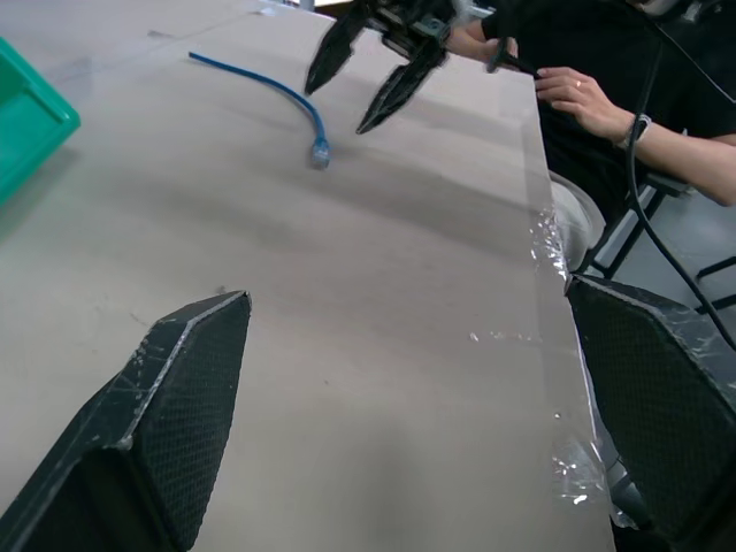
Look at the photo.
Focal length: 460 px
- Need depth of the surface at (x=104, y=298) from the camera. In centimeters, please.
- 18.9 cm
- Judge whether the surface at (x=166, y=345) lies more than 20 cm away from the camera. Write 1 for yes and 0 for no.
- 0
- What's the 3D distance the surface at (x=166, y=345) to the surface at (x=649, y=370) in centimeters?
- 7.5 cm
